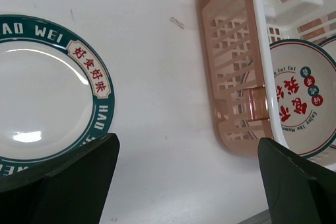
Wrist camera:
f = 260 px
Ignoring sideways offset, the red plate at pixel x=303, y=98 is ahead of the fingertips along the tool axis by 20 centimetres.
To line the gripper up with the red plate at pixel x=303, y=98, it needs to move 18 centimetres right.
